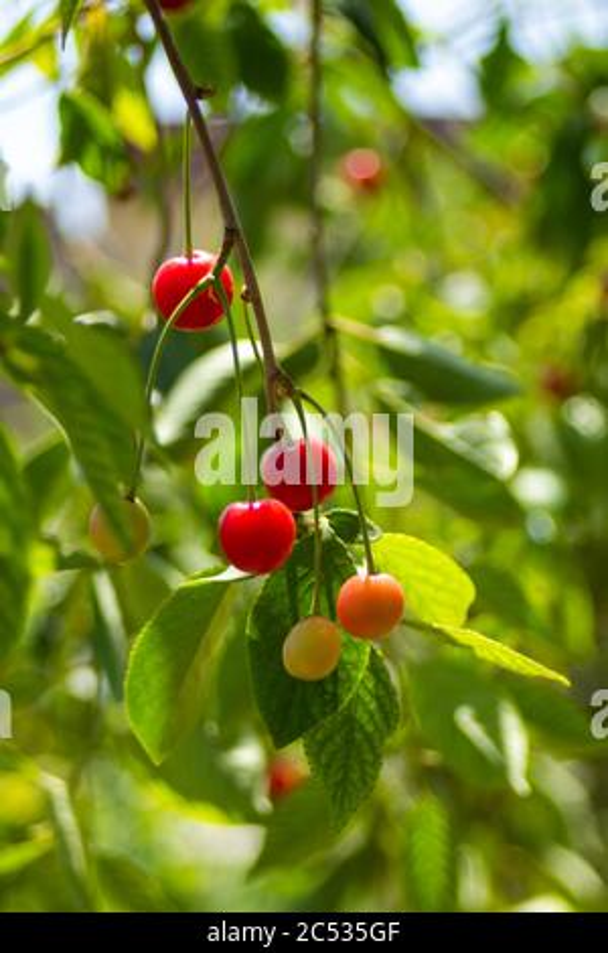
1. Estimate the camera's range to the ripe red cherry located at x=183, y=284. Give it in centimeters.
Relative to the camera, the ripe red cherry located at x=183, y=284 sits at a depth of 58.5 centimetres.
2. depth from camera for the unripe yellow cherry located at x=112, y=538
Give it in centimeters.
Measured from the camera, the unripe yellow cherry located at x=112, y=538 is 57.6 centimetres away.
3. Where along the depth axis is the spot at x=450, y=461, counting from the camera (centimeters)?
Relative to the camera, the spot at x=450, y=461 sits at a depth of 77.1 centimetres.
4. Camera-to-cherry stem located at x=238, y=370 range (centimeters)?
The cherry stem located at x=238, y=370 appears at a camera distance of 56.2 centimetres.
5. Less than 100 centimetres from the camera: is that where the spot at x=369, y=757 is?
Yes
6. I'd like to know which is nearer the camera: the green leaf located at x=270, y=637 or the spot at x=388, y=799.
Between the green leaf located at x=270, y=637 and the spot at x=388, y=799, the lens is nearest to the green leaf located at x=270, y=637.
